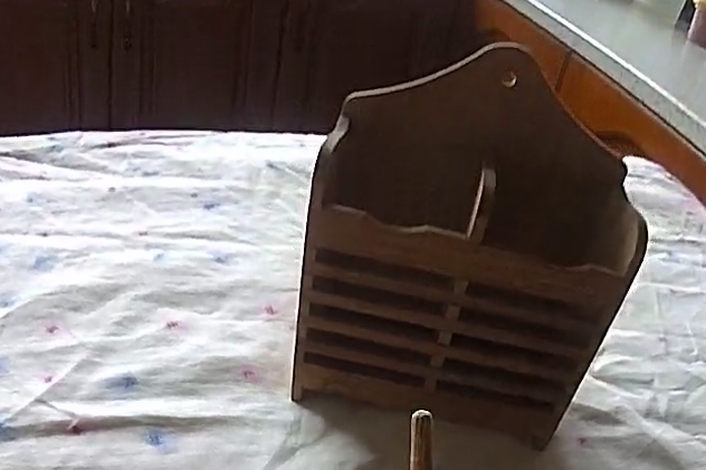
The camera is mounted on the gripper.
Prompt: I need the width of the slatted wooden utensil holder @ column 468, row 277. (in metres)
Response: 0.145 m or so.

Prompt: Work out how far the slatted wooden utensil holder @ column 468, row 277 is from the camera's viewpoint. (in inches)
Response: Estimated at 11.8 in.

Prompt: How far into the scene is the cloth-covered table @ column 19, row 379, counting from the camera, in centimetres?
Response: It's 31.9 cm away.

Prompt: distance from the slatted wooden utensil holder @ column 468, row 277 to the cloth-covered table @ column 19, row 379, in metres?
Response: roughly 0.235 m

